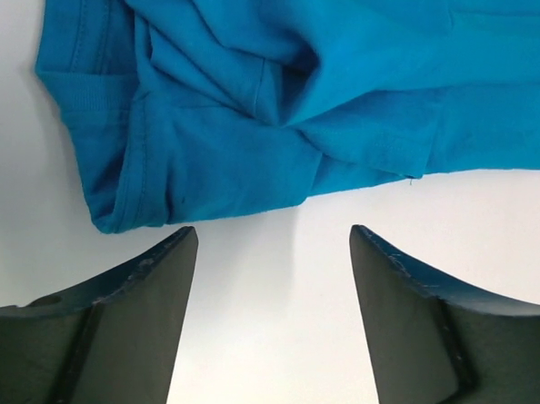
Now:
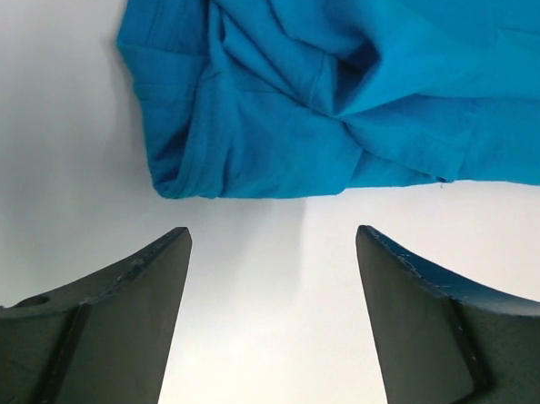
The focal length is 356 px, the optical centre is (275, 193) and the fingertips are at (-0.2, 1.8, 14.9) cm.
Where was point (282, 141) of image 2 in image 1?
[230, 157]
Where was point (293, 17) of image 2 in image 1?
[224, 25]
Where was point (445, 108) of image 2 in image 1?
[406, 102]
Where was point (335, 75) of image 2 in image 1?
[280, 82]
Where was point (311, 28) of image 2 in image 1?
[245, 35]
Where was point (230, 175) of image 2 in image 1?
[174, 201]
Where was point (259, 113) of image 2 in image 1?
[201, 131]
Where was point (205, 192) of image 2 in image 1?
[149, 221]
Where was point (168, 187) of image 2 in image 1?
[106, 222]
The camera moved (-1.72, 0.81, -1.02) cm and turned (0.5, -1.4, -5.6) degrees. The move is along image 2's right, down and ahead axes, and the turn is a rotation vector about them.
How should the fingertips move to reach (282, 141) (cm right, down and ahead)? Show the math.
Same point in image 1: (230, 157)
Lens distortion: small
With the camera's turn undone = (230, 157) rotated by (-0.5, 1.4, 5.6) degrees = (242, 156)
Shift in x = 242 − 282 = -40 px
Pixels from centre = 242 − 275 = -33 px
Depth = (focal length × move right − pixels from centre × move ahead) ÷ shift = (356 × (-1.72) − (-33) × (-1.02)) ÷ (-40) = (-612.32 − 33.66) ÷ (-40) = -645.98 ÷ (-40) = 16.1 cm
Right of the camera = (x − centre x) × depth ÷ focal length = (282 − 275) × 16.1 ÷ 356 = 0.3 cm
Down from the camera = (y − centre y) × depth ÷ focal length = (141 − 193) × 16.1 ÷ 356 = -2.4 cm
From the fingertips = (right, down, depth) − fingertips = (0.3, -2.4, 16.1) − (-0.2, 1.8, 14.9) = (0.5, -4.2, 1.2) cm
Between the fingers? no
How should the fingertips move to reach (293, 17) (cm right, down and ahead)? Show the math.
Same point in image 1: (224, 25)
Lens distortion: small
With the camera's turn undone = (224, 25) rotated by (-0.5, 1.4, 5.6) degrees = (249, 25)
Shift in x = 249 − 293 = -44 px
Pixels from centre = 249 − 275 = -26 px
Depth = (focal length × move right − pixels from centre × move ahead) ÷ shift = (356 × (-1.72) − (-26) × (-1.02)) ÷ (-44) = (-612.32 − 26.52) ÷ (-44) = -638.84 ÷ (-44) = 14.5 cm
Right of the camera = (x − centre x) × depth ÷ focal length = (293 − 275) × 14.5 ÷ 356 = 0.7 cm
Down from the camera = (y − centre y) × depth ÷ focal length = (17 − 193) × 14.5 ÷ 356 = -7.2 cm
From the fingertips = (right, down, depth) − fingertips = (0.7, -7.2, 14.5) − (-0.2, 1.8, 14.9) = (0.9, -9.0, -0.4) cm
Between the fingers? no
